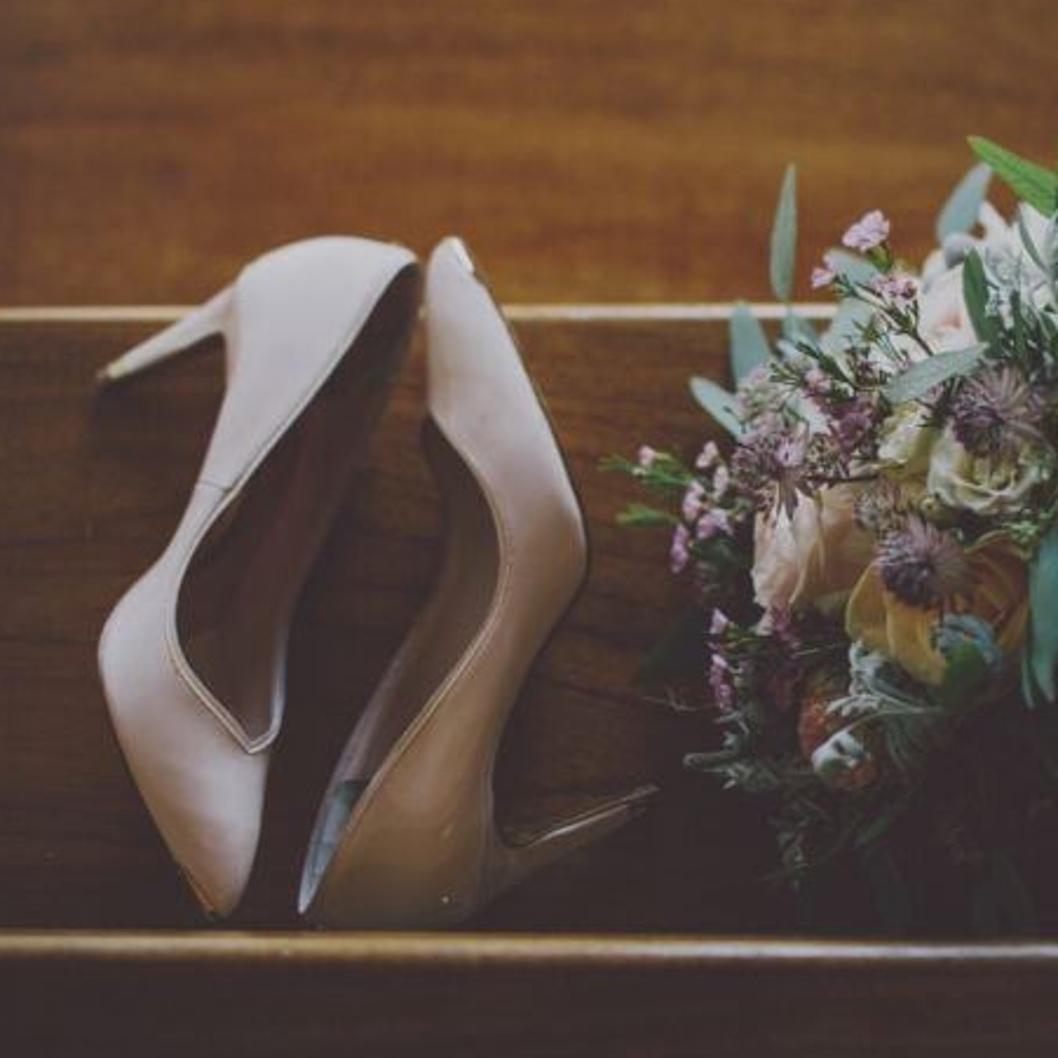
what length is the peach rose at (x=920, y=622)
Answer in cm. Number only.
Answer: 5.7
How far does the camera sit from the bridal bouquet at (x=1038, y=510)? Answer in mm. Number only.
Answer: 523
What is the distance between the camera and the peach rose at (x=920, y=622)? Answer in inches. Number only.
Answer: 20.8
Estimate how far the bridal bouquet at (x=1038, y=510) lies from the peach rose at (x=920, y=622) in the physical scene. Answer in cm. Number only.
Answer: 5.0
